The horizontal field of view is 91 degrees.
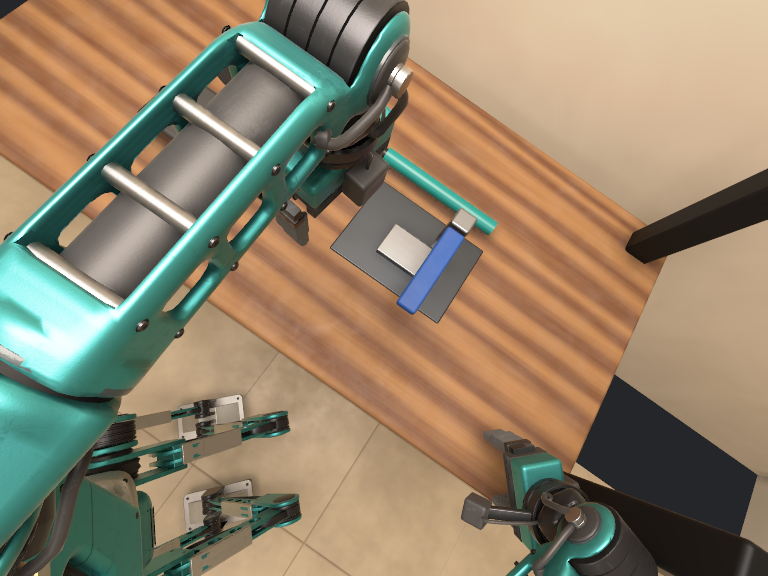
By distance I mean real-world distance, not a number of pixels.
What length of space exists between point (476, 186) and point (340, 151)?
503mm

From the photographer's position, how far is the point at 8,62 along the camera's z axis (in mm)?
612

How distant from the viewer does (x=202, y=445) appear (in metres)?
0.77

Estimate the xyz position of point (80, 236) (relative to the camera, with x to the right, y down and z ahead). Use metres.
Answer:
(-0.116, -0.020, 0.145)

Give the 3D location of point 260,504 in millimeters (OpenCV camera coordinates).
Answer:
(-309, 542, 946)

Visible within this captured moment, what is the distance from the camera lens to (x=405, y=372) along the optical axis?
1.963 feet

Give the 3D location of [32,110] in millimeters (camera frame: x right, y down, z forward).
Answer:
(-558, -282, 600)

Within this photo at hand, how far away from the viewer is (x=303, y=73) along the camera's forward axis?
0.543 feet

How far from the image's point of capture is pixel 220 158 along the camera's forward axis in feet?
0.51

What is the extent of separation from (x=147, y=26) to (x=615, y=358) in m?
1.01

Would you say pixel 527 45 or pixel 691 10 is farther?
pixel 527 45

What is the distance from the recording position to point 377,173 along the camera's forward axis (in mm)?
291

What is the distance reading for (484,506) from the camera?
384 millimetres

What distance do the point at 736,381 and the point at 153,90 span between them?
1673 millimetres

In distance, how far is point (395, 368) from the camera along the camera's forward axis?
1.960 ft

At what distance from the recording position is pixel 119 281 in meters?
0.14

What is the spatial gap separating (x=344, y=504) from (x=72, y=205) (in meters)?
1.39

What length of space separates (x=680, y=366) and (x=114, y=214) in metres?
1.58

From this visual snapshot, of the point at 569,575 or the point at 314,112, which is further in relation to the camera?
the point at 569,575

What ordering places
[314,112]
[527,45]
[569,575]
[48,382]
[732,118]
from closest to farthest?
1. [48,382]
2. [314,112]
3. [569,575]
4. [732,118]
5. [527,45]

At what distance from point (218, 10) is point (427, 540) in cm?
158.6

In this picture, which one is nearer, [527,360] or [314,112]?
[314,112]

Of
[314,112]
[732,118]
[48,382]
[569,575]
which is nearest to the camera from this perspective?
[48,382]
